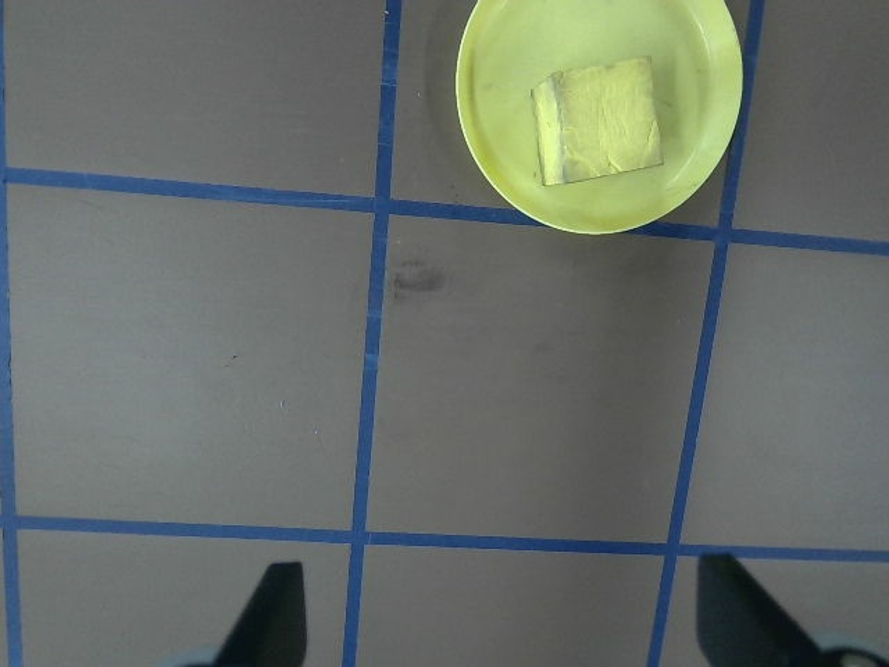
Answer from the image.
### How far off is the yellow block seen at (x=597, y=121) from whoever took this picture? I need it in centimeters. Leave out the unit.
36.5

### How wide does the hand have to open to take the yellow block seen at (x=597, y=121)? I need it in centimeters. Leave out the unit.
7.2

